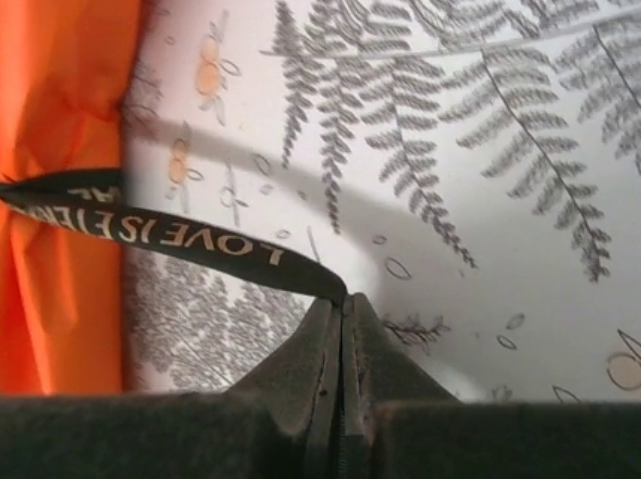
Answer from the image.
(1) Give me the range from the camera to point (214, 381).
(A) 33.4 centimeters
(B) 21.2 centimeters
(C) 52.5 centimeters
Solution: (B)
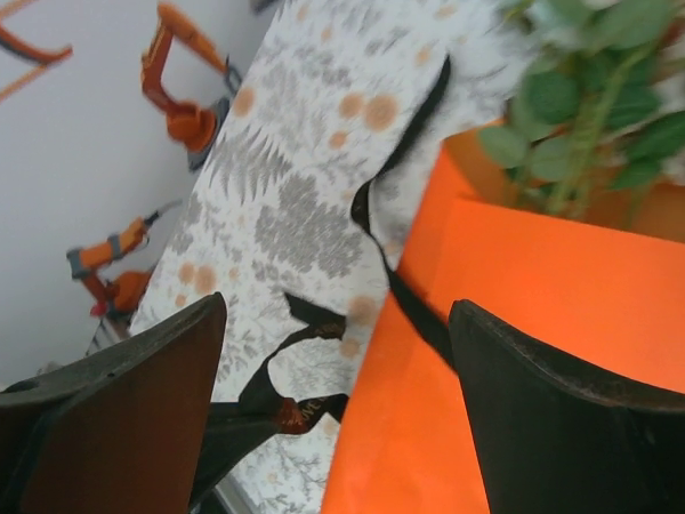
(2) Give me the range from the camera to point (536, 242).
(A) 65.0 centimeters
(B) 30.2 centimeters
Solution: (B)
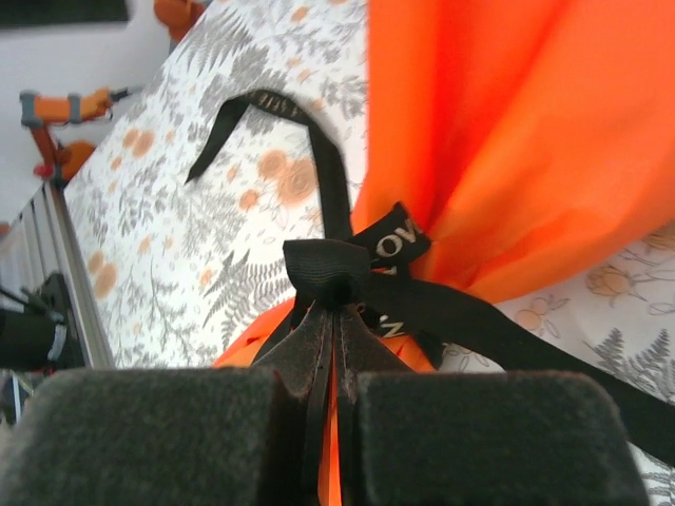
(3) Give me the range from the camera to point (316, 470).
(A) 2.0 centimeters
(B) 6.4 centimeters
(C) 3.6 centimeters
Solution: (B)
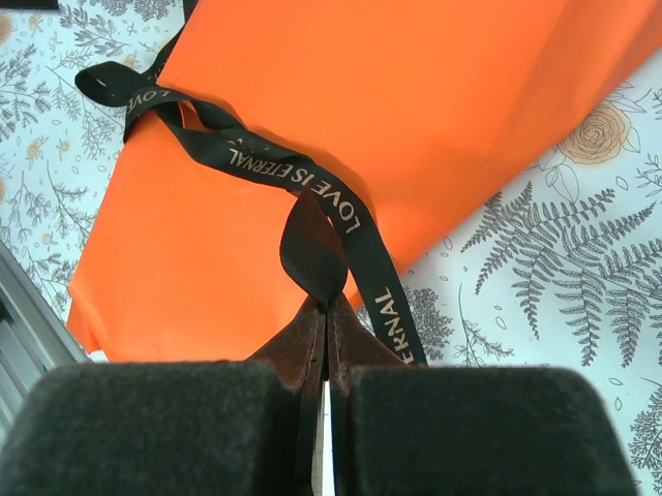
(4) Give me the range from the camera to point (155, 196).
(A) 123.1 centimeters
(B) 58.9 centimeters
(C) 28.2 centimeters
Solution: (C)
